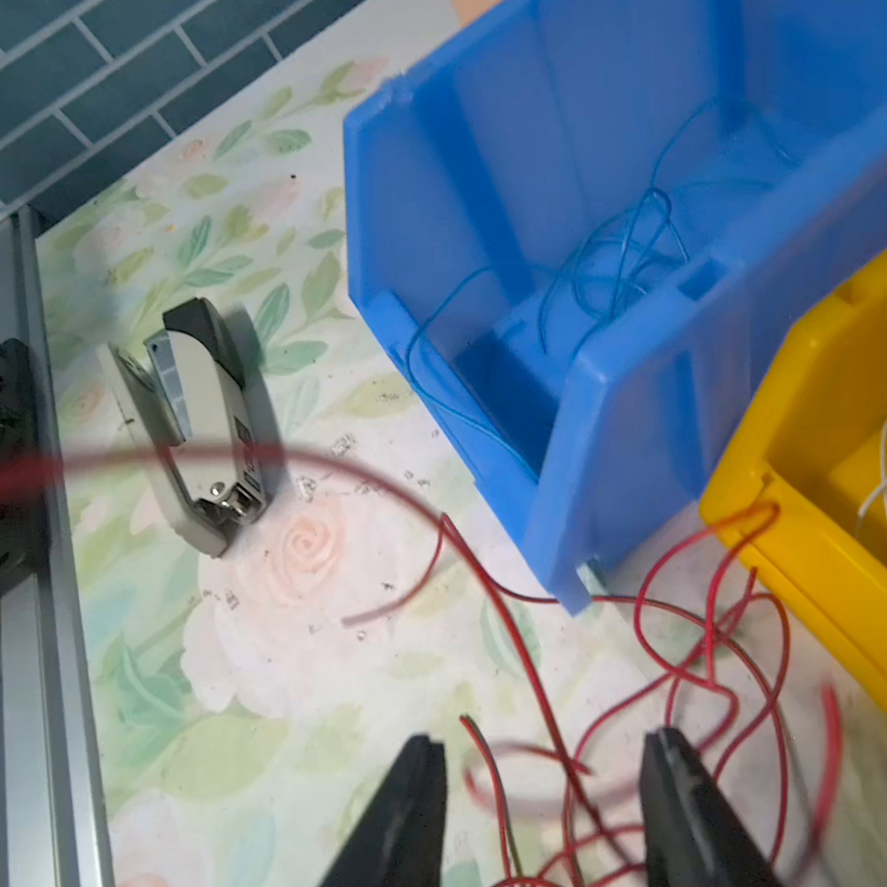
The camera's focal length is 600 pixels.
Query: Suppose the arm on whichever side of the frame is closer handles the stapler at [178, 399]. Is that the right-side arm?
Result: No.
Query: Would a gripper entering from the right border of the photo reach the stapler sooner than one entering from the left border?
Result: No.
